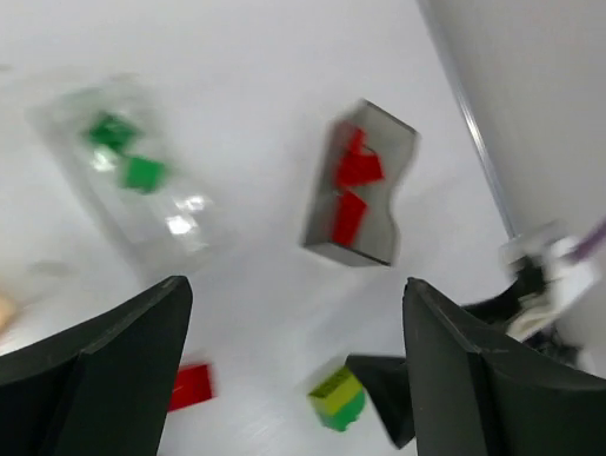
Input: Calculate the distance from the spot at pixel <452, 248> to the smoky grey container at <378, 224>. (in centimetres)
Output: About 15.8 centimetres.
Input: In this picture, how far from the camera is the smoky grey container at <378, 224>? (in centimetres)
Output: About 50.2 centimetres.
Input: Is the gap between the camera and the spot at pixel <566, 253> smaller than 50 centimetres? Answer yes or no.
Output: Yes.
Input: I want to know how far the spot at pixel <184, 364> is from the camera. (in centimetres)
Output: About 41.4 centimetres.
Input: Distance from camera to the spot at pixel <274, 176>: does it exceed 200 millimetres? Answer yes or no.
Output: Yes.
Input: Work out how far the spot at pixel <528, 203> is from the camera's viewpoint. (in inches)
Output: About 27.5 inches.
